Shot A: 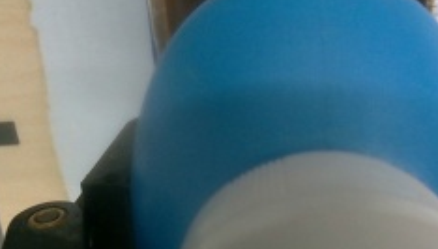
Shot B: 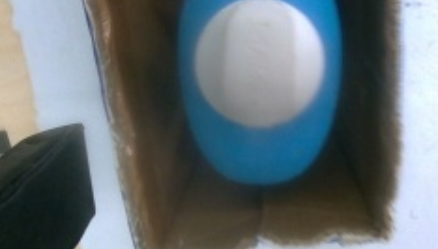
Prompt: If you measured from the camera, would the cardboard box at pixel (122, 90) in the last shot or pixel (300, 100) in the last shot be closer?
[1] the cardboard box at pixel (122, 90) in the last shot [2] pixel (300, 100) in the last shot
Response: 2

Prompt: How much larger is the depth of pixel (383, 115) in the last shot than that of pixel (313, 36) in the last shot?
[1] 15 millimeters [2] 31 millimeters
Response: 2

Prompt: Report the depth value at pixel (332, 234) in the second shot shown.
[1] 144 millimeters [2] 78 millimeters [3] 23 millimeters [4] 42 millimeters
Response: 1

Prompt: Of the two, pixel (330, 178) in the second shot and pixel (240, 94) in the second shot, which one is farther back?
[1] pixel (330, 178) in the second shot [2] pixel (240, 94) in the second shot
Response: 1

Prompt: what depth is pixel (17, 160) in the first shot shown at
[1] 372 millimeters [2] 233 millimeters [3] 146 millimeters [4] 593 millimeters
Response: 1

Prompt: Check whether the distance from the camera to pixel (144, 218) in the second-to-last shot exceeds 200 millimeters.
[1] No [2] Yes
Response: 1

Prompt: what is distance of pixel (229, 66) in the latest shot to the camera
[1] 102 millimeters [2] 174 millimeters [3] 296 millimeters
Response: 1

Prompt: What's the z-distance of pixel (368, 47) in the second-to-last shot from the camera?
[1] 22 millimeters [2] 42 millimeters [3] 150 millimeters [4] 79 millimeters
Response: 4

